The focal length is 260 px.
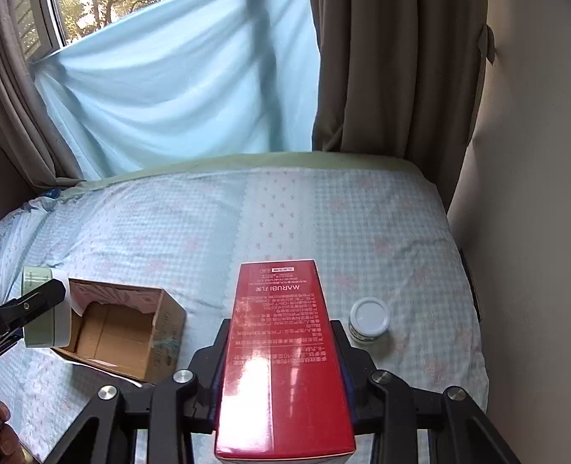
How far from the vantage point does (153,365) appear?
1.093 ft

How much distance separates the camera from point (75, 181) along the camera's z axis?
0.979m

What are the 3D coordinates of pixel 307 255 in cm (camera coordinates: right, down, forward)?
(4.5, 4.7, 52.5)

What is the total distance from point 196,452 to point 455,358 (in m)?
0.480

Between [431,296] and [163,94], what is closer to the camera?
[431,296]

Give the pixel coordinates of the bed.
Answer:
(321, 217)

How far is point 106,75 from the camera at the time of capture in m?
0.715

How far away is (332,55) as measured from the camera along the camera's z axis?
52.6 cm

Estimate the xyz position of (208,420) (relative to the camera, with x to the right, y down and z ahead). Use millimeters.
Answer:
(-22, 54, 58)

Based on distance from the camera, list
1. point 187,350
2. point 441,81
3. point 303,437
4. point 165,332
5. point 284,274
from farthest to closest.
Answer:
point 441,81
point 187,350
point 165,332
point 284,274
point 303,437

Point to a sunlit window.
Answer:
(81, 2)

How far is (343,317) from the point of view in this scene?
433 millimetres

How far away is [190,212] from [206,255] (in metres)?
0.156

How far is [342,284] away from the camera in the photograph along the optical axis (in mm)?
475

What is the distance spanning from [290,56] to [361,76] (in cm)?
30.3

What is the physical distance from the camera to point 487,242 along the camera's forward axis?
54.4 cm

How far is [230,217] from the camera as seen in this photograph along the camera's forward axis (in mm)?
616

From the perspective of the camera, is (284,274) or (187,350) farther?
(187,350)

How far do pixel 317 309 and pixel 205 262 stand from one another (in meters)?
0.474
